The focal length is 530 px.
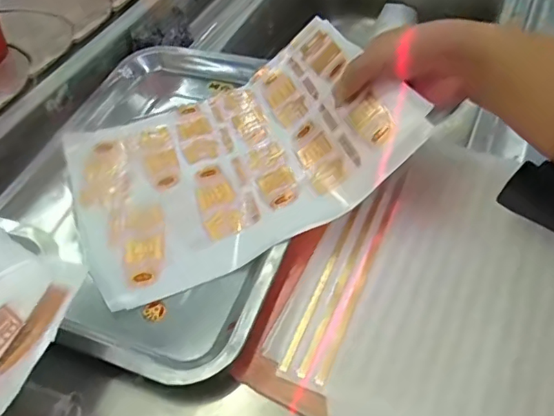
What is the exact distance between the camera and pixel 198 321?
38.0cm

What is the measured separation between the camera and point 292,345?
1.202 feet

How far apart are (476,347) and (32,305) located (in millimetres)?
285

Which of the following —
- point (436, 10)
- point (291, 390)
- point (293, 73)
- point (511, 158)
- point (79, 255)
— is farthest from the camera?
point (436, 10)

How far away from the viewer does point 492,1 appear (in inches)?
28.84

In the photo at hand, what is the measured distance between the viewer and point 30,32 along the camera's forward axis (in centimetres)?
61.4

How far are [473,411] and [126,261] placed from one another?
0.888 ft

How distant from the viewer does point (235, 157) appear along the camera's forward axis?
1.613 ft

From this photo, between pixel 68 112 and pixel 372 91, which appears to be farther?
pixel 68 112

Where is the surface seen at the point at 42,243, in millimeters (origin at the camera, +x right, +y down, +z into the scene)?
(-167, 26, 364)

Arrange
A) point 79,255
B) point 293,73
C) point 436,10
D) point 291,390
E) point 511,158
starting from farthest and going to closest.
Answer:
1. point 436,10
2. point 293,73
3. point 511,158
4. point 79,255
5. point 291,390

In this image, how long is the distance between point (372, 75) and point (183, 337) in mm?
255

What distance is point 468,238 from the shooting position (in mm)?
398

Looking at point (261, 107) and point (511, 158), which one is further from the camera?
point (261, 107)

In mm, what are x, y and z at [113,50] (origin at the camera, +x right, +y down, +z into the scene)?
(-185, -178, 581)

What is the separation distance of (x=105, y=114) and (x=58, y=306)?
0.888 feet

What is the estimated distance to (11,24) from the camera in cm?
62.4

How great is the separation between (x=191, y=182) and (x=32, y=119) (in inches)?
7.33

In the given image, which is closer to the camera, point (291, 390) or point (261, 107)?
point (291, 390)

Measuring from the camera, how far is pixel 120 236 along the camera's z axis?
17.36 inches

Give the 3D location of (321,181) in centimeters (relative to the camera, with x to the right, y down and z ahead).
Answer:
(3.6, -2.2, 43.3)

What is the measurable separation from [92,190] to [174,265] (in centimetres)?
12.3

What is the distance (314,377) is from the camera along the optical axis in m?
0.351
